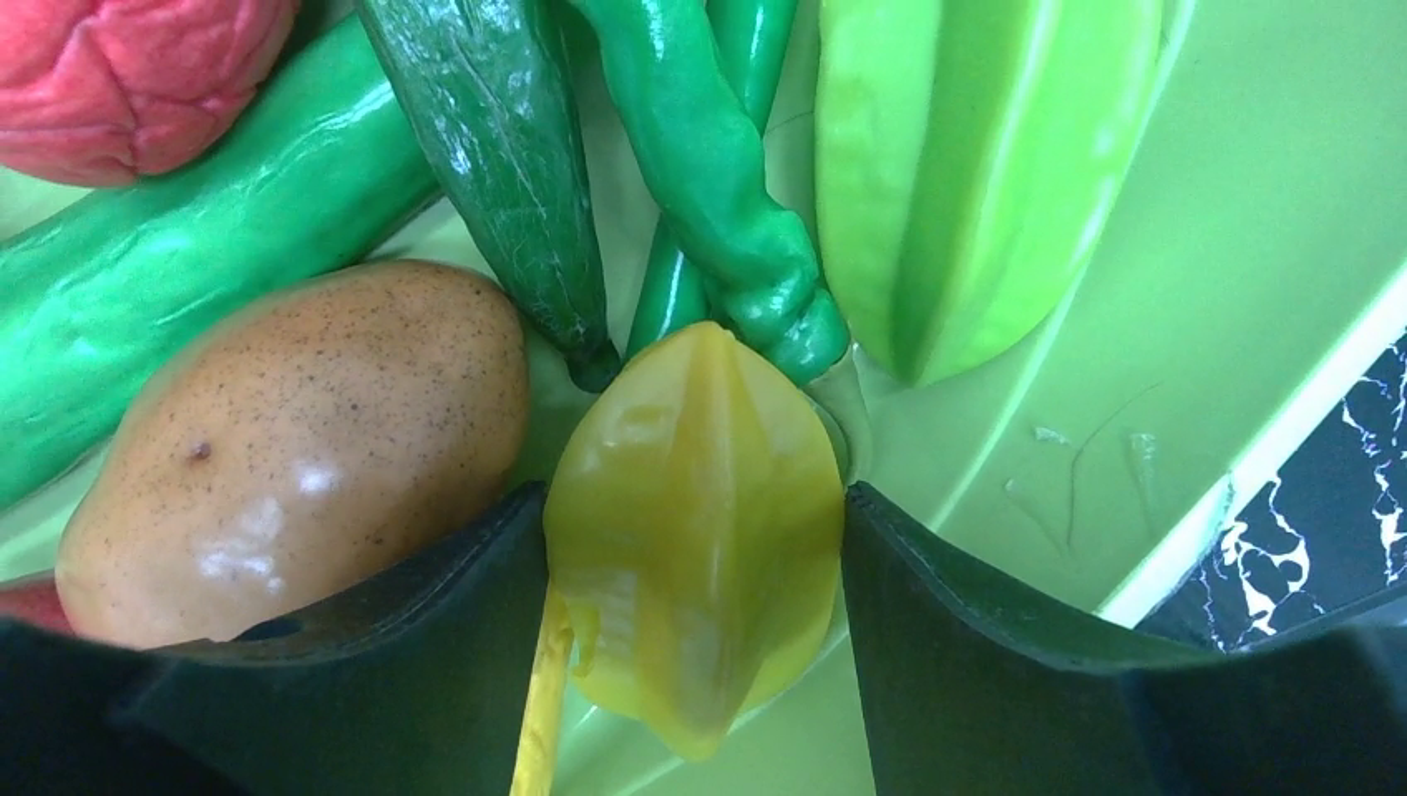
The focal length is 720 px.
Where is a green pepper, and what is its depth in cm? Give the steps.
Pixel: (691, 131)
Edges: (659, 205), (762, 158)
Size in pixels = √((762 − 659)² + (205 − 158)²) = 113 px
Actual size ≈ 1.8 cm
Distance = focal length × actual size / size in pixels = 720 × 1.8 / 113 = 11.5 cm
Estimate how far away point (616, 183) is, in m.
0.14
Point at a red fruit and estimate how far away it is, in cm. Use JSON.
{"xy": [133, 75], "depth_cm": 8.9}
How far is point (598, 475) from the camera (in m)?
0.12
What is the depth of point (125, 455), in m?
0.11
